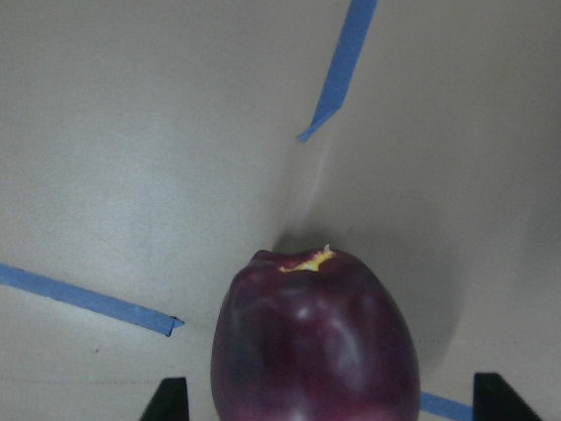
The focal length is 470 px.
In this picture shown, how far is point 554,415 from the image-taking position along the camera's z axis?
0.704 ft

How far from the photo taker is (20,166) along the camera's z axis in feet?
0.687

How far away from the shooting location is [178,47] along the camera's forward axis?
19.3 cm

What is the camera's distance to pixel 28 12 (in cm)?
19.5

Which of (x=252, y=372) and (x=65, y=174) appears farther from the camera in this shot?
(x=65, y=174)

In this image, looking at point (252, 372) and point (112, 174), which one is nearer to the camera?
point (252, 372)

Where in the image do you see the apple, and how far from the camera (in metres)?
(317, 362), 0.153 metres

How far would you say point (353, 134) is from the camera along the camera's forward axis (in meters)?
0.194

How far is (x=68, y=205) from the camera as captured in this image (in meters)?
0.212

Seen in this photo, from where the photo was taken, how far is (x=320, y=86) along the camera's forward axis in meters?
0.191

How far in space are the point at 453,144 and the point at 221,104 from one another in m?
0.097

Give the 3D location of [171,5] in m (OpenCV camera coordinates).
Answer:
(-0.044, -0.082, 0.190)

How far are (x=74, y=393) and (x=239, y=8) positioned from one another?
0.196 meters

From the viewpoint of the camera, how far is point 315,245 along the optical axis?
0.206 metres

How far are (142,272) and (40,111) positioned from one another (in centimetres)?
8.2

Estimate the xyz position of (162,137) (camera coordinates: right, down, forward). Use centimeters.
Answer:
(-5.0, -3.1, 20.1)

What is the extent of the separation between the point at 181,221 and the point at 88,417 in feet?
0.375
